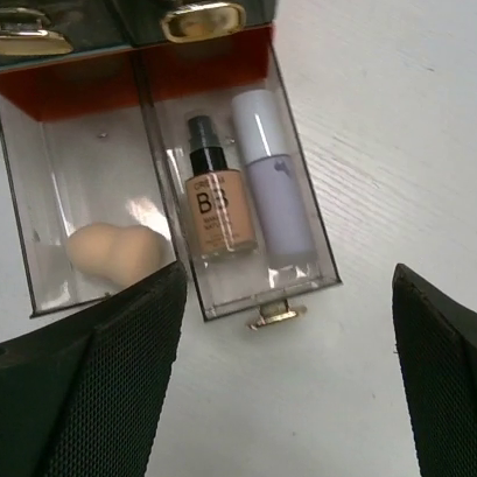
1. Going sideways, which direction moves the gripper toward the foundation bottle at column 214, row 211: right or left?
Left
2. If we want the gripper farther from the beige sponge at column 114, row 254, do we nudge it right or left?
Right
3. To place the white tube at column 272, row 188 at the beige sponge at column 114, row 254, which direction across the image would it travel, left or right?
Left
